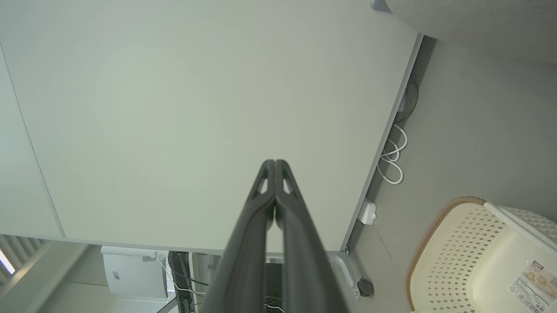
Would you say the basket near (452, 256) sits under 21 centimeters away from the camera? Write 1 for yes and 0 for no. 0
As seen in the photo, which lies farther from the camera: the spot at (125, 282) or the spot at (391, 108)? The spot at (125, 282)
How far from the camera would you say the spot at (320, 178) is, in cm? Roughly 77.4 centimeters
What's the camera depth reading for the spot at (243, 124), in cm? Roughly 66.4 centimeters
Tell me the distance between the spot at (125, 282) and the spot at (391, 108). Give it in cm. Roughly 179.0 centimeters
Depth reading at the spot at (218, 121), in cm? Roughly 65.6 centimeters
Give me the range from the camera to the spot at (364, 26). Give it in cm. Roughly 56.3 centimeters
